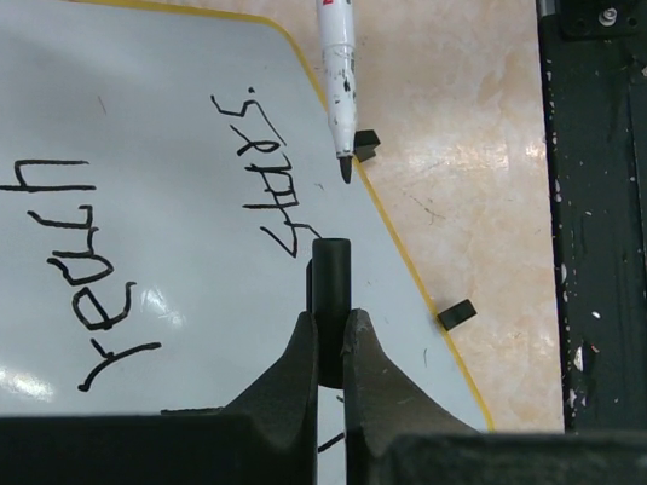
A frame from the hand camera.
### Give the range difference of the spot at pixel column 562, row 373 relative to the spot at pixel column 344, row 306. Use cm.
Depth-wise, the spot at pixel column 562, row 373 exceeds the spot at pixel column 344, row 306 by 24.4 cm.

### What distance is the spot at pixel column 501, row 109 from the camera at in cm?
The spot at pixel column 501, row 109 has a depth from the camera of 41.6 cm.

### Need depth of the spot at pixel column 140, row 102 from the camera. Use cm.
The spot at pixel column 140, row 102 lies at roughly 28.6 cm from the camera.

